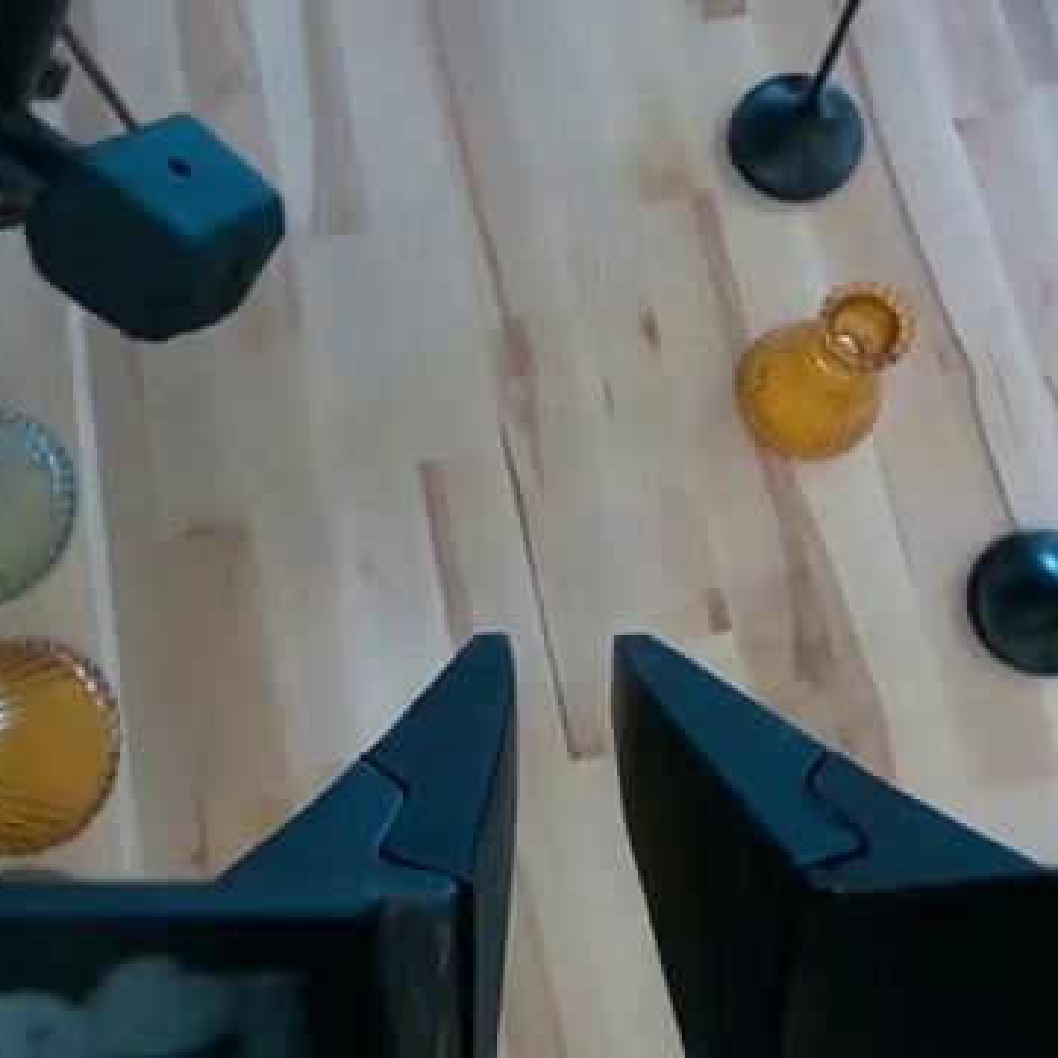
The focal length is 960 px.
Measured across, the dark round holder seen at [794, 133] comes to 7 cm.
